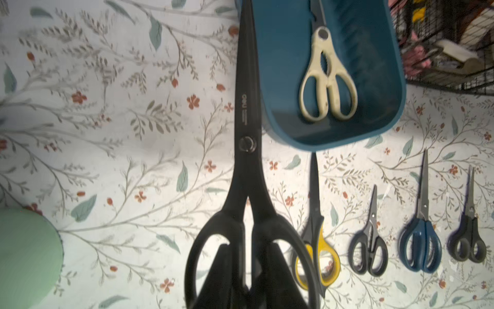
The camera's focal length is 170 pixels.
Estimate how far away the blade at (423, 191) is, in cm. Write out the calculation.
True size: about 9.8 cm
Opposite edges: (422, 218), (426, 149)
Apparent size = sqrt((426 - 422)^2 + (218 - 149)^2) = 69 px
Depth = focal length * true size / apparent size = 170 * 9.8 / 69 = 24.1 cm
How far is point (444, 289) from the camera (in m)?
0.261
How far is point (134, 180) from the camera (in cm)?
20.8
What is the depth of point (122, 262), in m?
0.201
